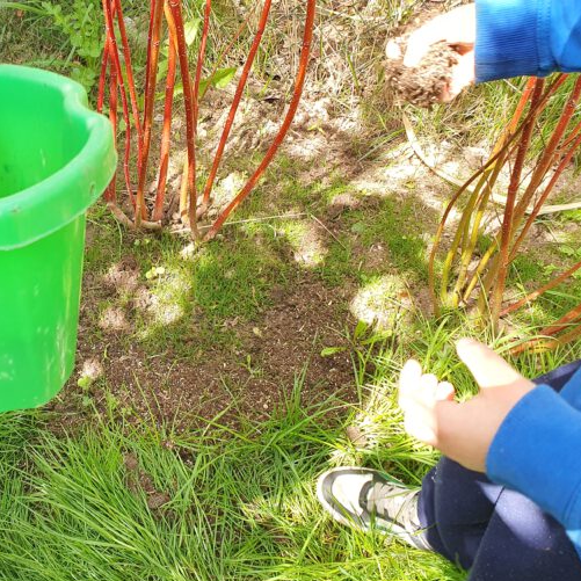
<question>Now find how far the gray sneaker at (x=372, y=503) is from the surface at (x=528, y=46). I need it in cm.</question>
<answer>43.3 cm</answer>
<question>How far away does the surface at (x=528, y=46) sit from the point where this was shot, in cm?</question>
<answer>64.4 cm</answer>
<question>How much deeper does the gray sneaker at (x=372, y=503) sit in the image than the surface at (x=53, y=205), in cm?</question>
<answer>31.3 cm</answer>
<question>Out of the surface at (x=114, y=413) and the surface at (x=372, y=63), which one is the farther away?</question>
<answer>the surface at (x=372, y=63)</answer>
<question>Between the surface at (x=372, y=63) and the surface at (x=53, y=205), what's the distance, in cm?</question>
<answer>79.2 cm</answer>
